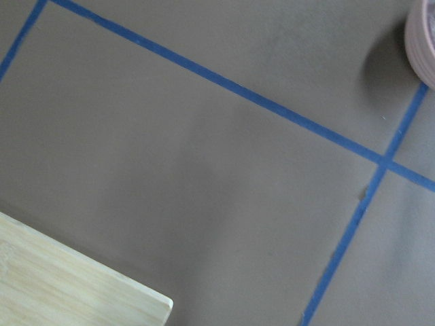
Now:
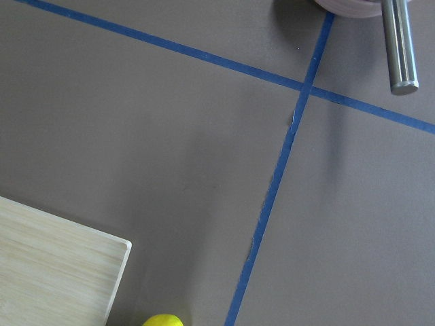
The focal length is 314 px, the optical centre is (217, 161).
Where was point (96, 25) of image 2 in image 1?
[165, 57]
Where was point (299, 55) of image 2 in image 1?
[382, 124]
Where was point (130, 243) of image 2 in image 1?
[172, 302]
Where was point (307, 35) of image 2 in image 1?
[394, 104]
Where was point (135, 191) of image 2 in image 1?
[185, 248]
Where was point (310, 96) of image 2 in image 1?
[387, 171]
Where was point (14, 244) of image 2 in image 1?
[48, 288]
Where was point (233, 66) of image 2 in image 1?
[309, 125]
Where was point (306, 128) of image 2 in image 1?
[379, 205]
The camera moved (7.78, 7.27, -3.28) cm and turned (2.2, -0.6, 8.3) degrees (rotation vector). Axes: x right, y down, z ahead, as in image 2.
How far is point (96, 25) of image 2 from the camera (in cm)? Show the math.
In image 1: (165, 57)
Lens distortion: small
Without the rotation = (165, 57) rotated by (-2.2, 0.6, -8.3) degrees = (156, 79)
Shift in x = 156 - 96 = 60 px
Pixels from centre = 156 - 217 = -61 px
Depth = (focal length · move right - pixels from centre · move ahead) / shift = (314 · 7.78 - (-61) · (-3.28)) / 60 = (2442.92 - 200.08) / 60 = 2242.84 / 60 = 37.4 cm
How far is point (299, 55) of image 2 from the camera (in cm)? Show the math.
In image 1: (382, 124)
Lens distortion: small
Without the rotation = (382, 124) rotated by (-2.2, 0.6, -8.3) degrees = (379, 112)
Shift in x = 379 - 299 = 80 px
Pixels from centre = 379 - 217 = 162 px
Depth = (focal length · move right - pixels from centre · move ahead) / shift = (314 · 7.78 - 162 · (-3.28)) / 80 = (2442.92 - (-531.36)) / 80 = 2974.28 / 80 = 37.2 cm
